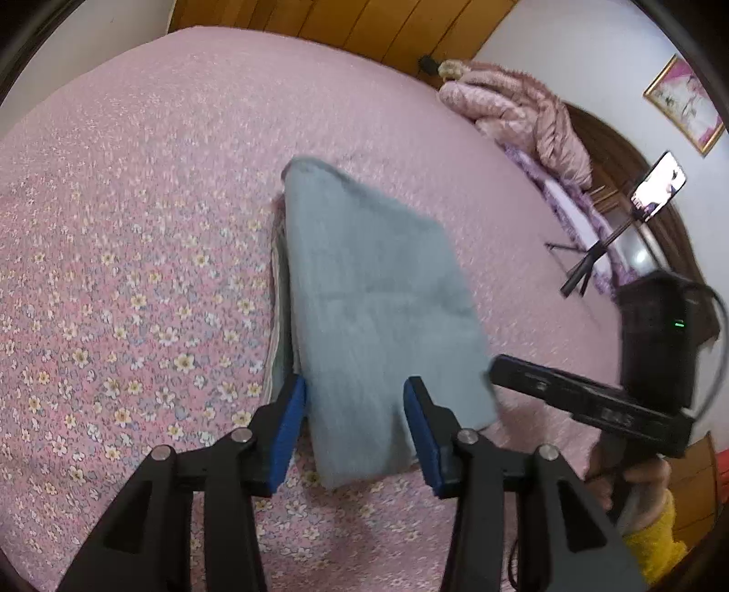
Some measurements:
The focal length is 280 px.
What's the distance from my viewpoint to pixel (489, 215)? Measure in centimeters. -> Pixel (489, 215) lies at roughly 39.7 centimeters from the camera.
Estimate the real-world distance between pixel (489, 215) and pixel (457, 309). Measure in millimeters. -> The real-world distance between pixel (489, 215) and pixel (457, 309) is approximately 275 millimeters.
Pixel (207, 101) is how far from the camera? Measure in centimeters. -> In camera coordinates, pixel (207, 101) has a depth of 25.6 centimeters.
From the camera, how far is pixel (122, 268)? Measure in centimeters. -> Pixel (122, 268) is at a depth of 13.5 centimeters.
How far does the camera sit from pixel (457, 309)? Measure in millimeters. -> Pixel (457, 309) appears at a camera distance of 216 millimeters.
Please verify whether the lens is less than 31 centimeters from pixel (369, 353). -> yes
